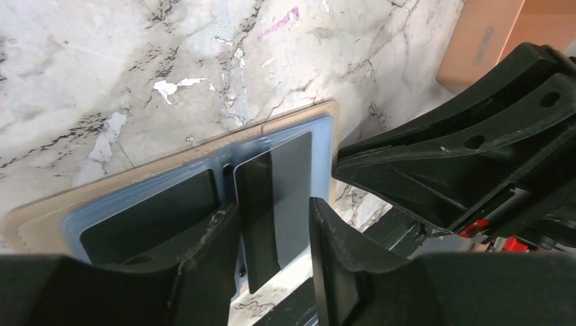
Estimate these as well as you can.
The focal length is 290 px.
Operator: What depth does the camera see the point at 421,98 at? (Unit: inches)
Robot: 10.2 in
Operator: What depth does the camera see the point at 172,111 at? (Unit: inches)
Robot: 4.6 in
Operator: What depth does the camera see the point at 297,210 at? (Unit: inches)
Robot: 7.4 in
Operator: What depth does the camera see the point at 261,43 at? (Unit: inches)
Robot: 5.2 in
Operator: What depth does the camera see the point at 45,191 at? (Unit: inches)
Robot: 3.8 in
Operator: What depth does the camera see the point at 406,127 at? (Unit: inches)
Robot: 7.0 in
